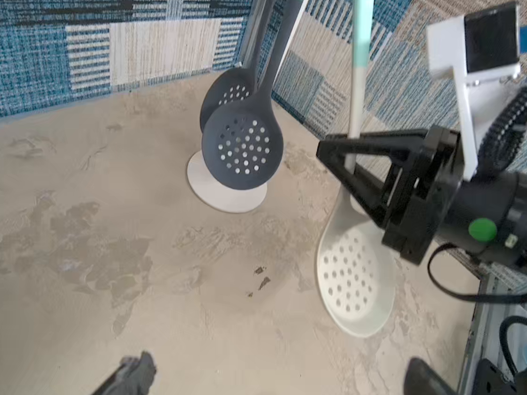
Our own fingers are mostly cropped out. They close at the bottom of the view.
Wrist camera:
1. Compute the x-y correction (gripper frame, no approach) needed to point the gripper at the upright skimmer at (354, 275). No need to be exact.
right by 7 centimetres / down by 10 centimetres
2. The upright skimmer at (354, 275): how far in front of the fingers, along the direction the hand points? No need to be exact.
about 16 centimetres
